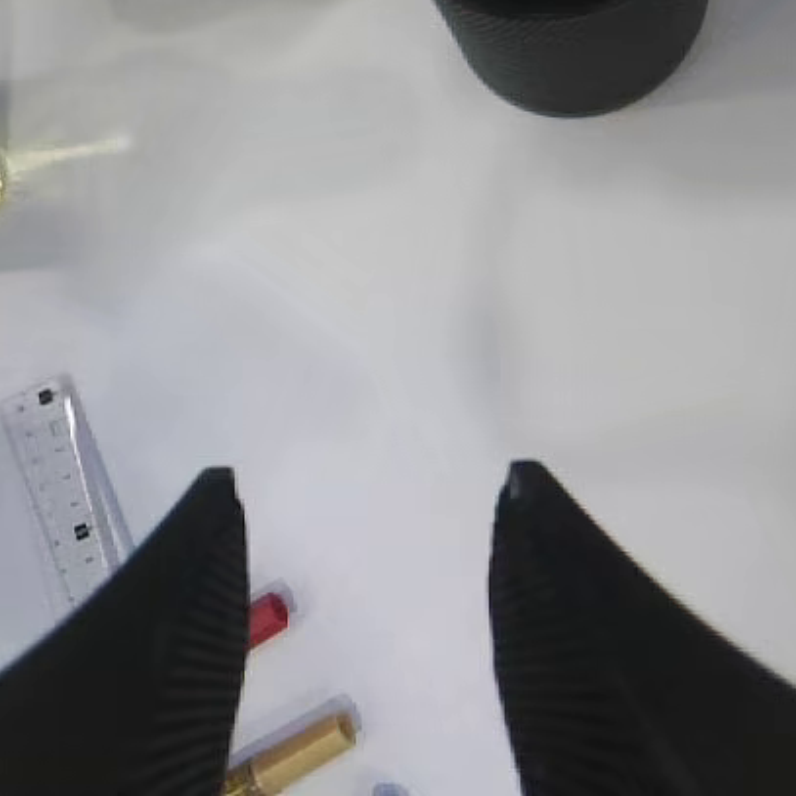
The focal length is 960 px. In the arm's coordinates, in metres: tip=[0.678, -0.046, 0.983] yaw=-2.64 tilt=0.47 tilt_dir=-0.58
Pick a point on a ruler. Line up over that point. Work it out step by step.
Ruler: at (44, 419)
Spot straight below the gripper: (491, 359)
Offset right in the image: about -0.162 m
Offset up in the image: about -0.024 m
Image right, in the arm's axes = (cos(yaw), sin(yaw)) = (cos(-2.64), sin(-2.64)) = (-0.877, -0.481)
Image up, in the arm's axes = (-sin(yaw), cos(yaw)) = (0.481, -0.877)
Move = offset right * image right + offset up * image up = -0.162 * (-0.877, -0.481) + (-0.024) * (0.481, -0.877) = (0.131, 0.099) m
New position = tip + move = (0.678, -0.046) + (0.131, 0.099) = (0.809, 0.053) m
Length of the move = sqrt(0.131^2 + 0.099^2) = 0.164 m
Lined up before moving (within 0.02 m)? 0.164 >= 0.02, so no
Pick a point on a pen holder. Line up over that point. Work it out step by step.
Pen holder: at (566, 51)
Spot straight below the gripper: (491, 359)
Offset right in the image: about 0.024 m
Offset up in the image: about 0.081 m
Image right, in the arm's axes = (cos(yaw), sin(yaw)) = (cos(-2.64), sin(-2.64)) = (-0.877, -0.481)
Image up, in the arm's axes = (-sin(yaw), cos(yaw)) = (0.481, -0.877)
Move = offset right * image right + offset up * image up = 0.024 * (-0.877, -0.481) + 0.081 * (0.481, -0.877) = (0.018, -0.083) m
New position = tip + move = (0.678, -0.046) + (0.018, -0.083) = (0.696, -0.129) m
Length of the move = sqrt(0.018^2 + (-0.083)^2) = 0.085 m
Lined up before moving (within 0.02 m)? 0.085 >= 0.02, so no
